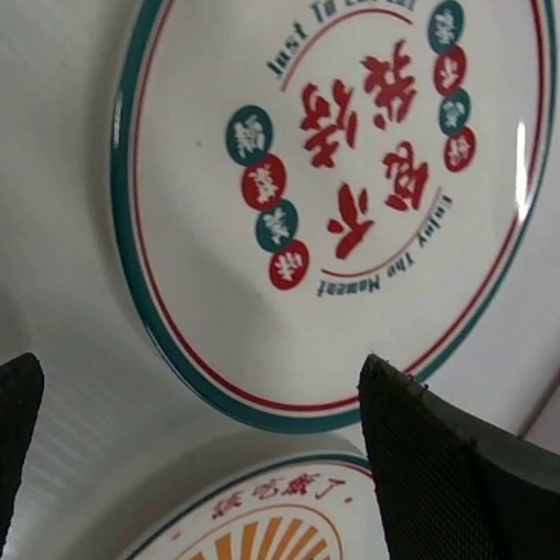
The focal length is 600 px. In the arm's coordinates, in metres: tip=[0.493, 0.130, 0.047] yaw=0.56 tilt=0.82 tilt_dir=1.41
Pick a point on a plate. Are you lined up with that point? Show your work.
Plate: at (333, 102)
Going straight down, the gripper lands at: (168, 348)
Gap right in the picture ≈ 0.063 m
Gap up in the picture ≈ 0.063 m
Picture right, in the arm's axes = (cos(yaw), sin(yaw)) = (cos(0.56), sin(0.56)) = (0.847, 0.531)
Picture up, in the arm's axes = (-sin(yaw), cos(yaw)) = (-0.531, 0.847)
Move = gap right * picture right + gap up * picture up = 0.063 * (0.847, 0.531) + 0.063 * (-0.531, 0.847) = (0.020, 0.087) m
Target = tip + move = (0.493, 0.130) + (0.020, 0.087) = (0.513, 0.217) m
Distance to move = sqrt(0.020^2 + 0.087^2) = 0.089 m
Lined up (within 0.02 m)? 0.089 >= 0.02, so no
